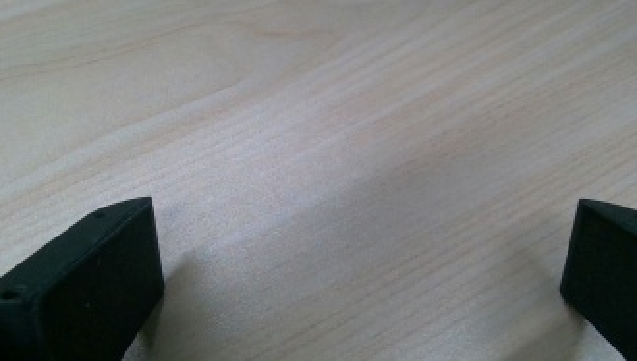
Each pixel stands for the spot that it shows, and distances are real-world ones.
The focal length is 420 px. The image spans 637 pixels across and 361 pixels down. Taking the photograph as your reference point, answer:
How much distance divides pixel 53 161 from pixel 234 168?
5.4cm

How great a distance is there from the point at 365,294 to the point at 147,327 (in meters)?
0.054

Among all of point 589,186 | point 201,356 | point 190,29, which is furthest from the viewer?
point 190,29

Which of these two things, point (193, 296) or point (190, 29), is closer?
point (193, 296)

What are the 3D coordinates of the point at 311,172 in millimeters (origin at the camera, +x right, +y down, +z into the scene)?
(-2, -2, 121)

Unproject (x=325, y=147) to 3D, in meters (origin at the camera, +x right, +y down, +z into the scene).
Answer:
(0.002, -0.010, 0.126)

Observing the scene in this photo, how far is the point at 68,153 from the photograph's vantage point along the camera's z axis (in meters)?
0.125

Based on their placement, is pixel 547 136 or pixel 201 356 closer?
pixel 201 356

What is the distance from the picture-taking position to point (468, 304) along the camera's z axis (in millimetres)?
102

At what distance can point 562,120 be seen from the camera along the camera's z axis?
130 mm

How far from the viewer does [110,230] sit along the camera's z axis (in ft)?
0.240

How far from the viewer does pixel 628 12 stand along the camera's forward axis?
0.155m

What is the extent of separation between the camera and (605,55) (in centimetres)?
14.4

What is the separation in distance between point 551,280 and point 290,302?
2.62 inches

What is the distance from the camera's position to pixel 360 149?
0.410ft

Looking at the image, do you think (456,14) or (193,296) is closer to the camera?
(193,296)

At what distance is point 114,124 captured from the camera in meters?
0.130

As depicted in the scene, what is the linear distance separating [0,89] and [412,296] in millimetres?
143

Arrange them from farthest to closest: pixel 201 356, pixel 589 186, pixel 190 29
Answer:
pixel 190 29, pixel 589 186, pixel 201 356

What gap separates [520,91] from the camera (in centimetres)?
13.6

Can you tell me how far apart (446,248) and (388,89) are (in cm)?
5.5

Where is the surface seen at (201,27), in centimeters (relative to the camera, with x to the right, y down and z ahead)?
(-4.2, -5.4, 15.1)

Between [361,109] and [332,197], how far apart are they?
0.108 ft
